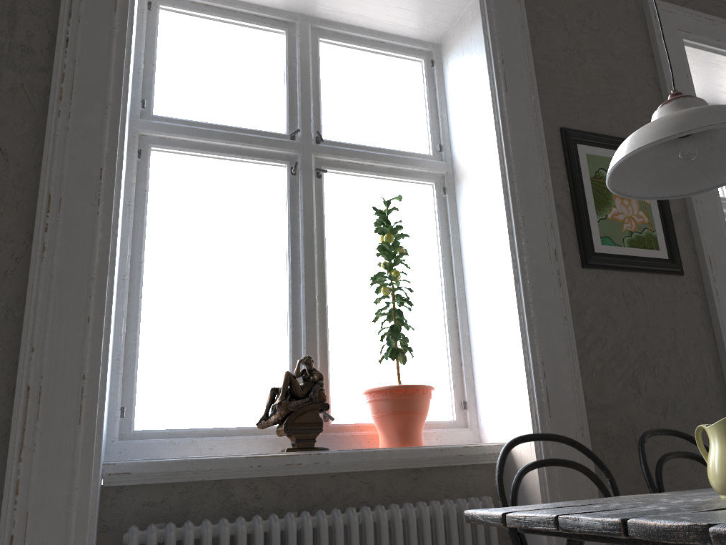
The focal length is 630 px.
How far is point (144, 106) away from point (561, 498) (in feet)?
6.73

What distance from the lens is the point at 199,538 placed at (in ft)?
6.03

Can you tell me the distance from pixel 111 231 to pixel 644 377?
195cm

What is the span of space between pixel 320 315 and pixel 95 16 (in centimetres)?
125

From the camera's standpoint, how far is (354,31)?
9.44ft

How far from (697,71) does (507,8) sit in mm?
1316

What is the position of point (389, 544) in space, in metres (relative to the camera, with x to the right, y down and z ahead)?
(0.09, 0.88, 2.05)

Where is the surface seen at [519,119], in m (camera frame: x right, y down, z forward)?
(0.63, -0.61, 2.52)

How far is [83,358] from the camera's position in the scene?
5.62ft

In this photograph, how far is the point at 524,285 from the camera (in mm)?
2284

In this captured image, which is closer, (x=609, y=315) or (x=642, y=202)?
(x=609, y=315)

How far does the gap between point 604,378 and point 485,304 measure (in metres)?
0.52

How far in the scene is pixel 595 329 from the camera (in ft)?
7.76

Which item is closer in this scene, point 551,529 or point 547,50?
point 551,529

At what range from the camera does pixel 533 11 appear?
9.14 ft

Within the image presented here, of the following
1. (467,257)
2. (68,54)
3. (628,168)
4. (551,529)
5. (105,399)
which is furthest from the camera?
(467,257)

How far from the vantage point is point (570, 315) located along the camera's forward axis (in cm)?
230

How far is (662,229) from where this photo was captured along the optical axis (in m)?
2.64

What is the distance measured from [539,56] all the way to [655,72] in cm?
67

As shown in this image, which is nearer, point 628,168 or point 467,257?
point 628,168

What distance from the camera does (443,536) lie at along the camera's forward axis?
6.68ft

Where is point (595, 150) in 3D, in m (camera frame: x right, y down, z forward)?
(0.99, -0.52, 2.64)

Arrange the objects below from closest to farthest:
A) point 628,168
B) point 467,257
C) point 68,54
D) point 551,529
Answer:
point 551,529
point 628,168
point 68,54
point 467,257
